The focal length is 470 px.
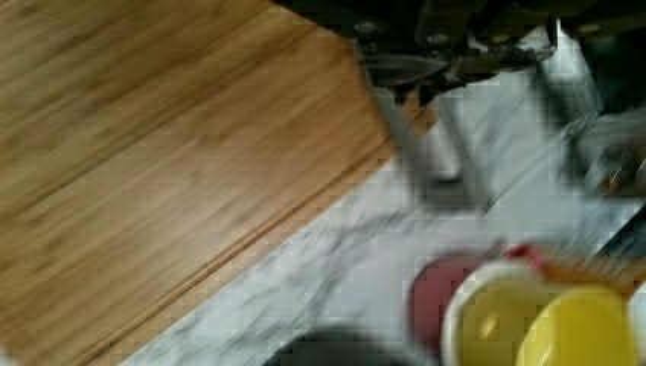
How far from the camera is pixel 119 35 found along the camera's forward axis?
378 millimetres

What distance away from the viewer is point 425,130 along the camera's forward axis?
1.488ft

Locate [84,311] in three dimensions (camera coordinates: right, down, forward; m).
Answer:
(-0.190, 0.103, 0.365)

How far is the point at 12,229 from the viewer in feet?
1.15

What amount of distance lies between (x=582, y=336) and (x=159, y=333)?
13.21 inches

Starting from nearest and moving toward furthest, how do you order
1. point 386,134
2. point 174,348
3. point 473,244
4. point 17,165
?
point 17,165
point 174,348
point 386,134
point 473,244

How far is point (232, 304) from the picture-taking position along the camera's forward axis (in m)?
0.41

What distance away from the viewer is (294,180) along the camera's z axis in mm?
414

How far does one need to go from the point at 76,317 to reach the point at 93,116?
0.513 feet

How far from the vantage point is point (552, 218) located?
516 mm

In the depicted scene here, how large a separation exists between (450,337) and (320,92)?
235 millimetres

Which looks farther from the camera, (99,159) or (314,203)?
(314,203)

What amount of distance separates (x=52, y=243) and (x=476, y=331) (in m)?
0.33

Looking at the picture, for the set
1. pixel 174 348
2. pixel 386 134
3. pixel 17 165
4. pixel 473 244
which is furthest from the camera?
pixel 473 244

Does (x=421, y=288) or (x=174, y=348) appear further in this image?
(x=421, y=288)

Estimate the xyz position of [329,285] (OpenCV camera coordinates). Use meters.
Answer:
(0.000, 0.100, 0.437)

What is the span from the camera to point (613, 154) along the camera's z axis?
45.3cm

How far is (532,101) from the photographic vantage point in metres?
0.51

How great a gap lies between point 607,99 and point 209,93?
405mm

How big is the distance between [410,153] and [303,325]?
18.4 centimetres

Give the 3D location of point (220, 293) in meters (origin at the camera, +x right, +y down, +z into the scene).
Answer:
(-0.095, 0.100, 0.409)

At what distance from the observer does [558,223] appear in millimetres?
518

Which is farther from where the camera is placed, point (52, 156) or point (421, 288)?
point (421, 288)
